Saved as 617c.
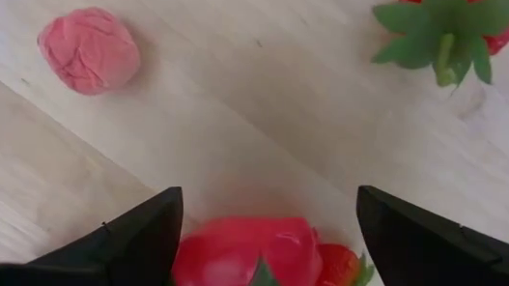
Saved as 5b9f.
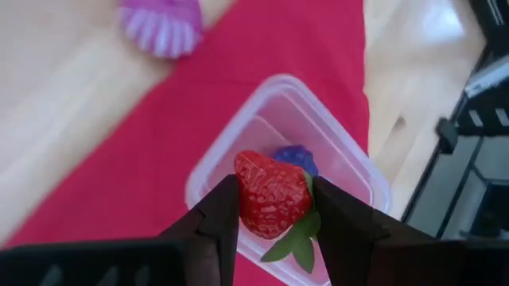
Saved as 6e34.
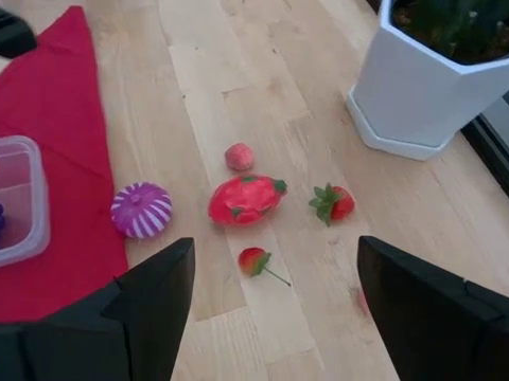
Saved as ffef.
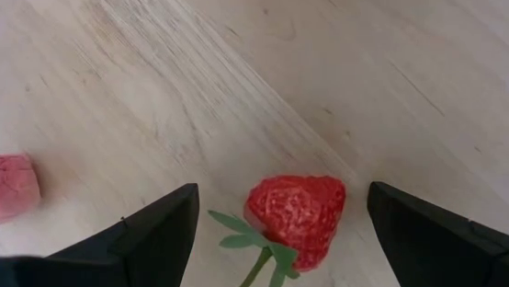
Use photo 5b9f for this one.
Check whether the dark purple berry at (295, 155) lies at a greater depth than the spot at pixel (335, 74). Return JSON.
{"estimate": false}
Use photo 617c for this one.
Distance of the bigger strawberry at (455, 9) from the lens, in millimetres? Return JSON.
{"estimate_mm": 84}
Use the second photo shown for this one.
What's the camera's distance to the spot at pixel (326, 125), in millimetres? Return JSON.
{"estimate_mm": 206}
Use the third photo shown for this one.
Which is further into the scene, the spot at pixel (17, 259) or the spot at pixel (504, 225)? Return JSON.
{"estimate": "spot at pixel (504, 225)"}
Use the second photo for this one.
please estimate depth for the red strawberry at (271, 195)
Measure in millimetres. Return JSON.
{"estimate_mm": 94}
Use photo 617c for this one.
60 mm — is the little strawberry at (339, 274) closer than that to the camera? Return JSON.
{"estimate": false}
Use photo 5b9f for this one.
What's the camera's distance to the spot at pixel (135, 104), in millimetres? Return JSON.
{"estimate_mm": 188}
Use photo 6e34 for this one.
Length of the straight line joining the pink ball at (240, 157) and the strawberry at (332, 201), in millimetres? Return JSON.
{"estimate_mm": 103}
